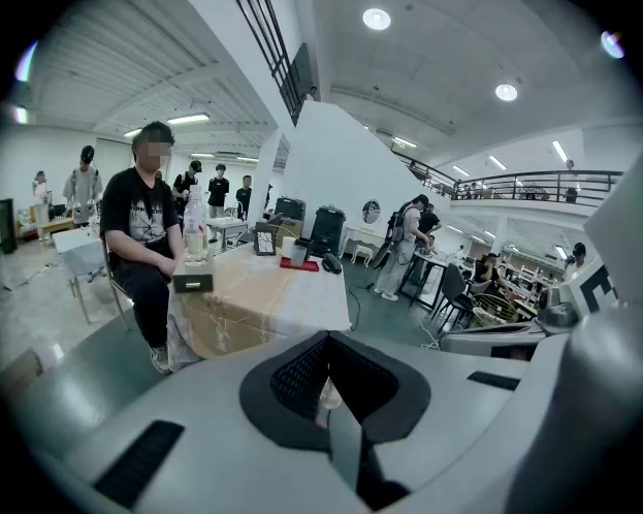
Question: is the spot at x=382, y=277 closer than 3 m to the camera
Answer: yes

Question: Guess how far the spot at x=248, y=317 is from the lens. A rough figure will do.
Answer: The camera is 0.4 m from the spot at x=248, y=317.

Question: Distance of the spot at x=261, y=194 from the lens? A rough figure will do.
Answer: It's about 2.6 m away.

